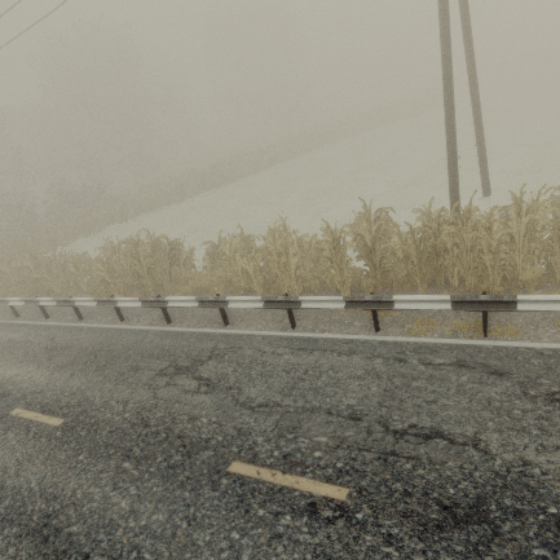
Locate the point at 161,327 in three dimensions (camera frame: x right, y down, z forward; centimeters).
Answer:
(-321, 133, 1108)

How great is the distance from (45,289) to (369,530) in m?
17.2

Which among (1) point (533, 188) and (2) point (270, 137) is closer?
(1) point (533, 188)

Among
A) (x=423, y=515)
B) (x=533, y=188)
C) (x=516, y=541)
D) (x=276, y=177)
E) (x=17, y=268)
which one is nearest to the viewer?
(x=516, y=541)

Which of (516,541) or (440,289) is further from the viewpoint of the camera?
(440,289)

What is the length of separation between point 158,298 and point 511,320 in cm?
817

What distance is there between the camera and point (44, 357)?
10964 mm

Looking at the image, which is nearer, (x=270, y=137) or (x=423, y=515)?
(x=423, y=515)

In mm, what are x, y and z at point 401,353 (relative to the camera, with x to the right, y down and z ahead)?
(2169, 1339, 7316)

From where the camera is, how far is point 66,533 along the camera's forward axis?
5354mm

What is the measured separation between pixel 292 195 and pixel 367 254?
18.1 m

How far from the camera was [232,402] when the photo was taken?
7085 millimetres

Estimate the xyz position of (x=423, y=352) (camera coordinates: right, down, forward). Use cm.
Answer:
(252, 130, 720)

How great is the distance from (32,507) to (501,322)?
27.8 feet

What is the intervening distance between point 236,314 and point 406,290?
4398mm

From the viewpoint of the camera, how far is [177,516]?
5.15 meters

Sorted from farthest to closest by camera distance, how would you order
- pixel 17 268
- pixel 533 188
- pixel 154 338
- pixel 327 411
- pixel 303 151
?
pixel 303 151, pixel 17 268, pixel 533 188, pixel 154 338, pixel 327 411

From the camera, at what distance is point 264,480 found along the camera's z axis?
210 inches

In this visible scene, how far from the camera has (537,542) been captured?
3.84 m

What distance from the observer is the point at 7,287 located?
20023mm

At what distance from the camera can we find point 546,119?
27719 mm
